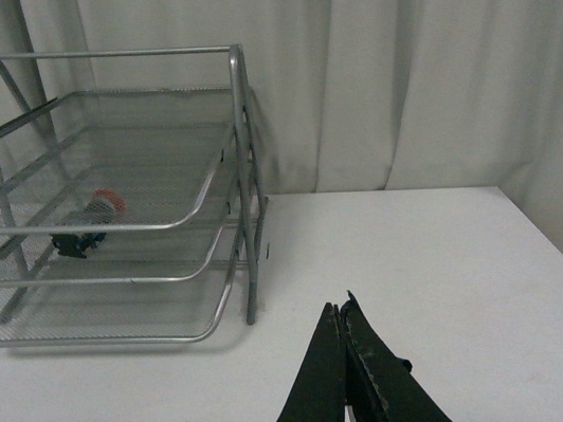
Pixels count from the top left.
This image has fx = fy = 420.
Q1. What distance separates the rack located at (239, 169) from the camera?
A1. About 44.8 cm.

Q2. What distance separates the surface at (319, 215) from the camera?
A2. About 64.5 cm.

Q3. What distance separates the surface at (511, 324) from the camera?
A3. About 44.1 cm.

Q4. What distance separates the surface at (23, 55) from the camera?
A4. About 55.1 cm.

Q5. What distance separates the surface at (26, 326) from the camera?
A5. About 46.8 cm.

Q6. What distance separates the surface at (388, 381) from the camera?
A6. About 7.1 cm.

